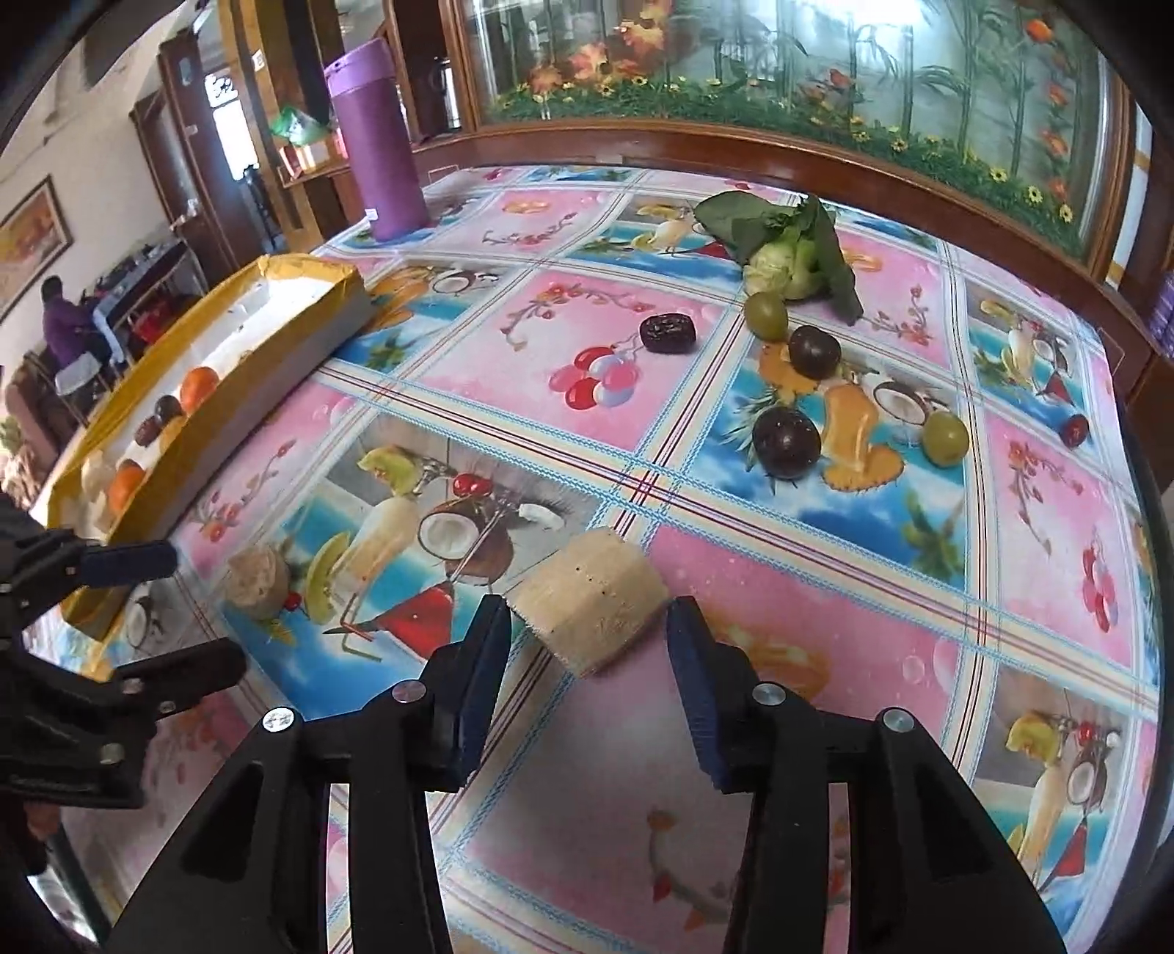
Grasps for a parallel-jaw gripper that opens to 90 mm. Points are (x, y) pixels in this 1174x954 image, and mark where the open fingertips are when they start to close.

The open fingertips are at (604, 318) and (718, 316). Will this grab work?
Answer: No

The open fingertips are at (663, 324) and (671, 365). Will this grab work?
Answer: Yes

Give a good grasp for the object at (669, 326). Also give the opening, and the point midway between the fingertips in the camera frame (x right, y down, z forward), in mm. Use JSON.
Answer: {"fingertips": [[603, 345], [727, 343]], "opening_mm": 62, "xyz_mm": [41, -71, 210]}

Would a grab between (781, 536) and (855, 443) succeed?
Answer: No

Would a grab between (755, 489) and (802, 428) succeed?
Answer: Yes

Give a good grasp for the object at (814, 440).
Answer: [[732, 417], [836, 495]]

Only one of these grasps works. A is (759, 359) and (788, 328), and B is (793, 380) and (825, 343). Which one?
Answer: B

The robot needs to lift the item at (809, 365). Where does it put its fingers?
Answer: [[775, 344], [847, 377]]

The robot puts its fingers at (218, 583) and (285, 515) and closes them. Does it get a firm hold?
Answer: No

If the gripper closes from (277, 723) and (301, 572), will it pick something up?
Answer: No

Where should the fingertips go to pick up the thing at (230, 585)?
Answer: [[238, 638], [296, 537]]

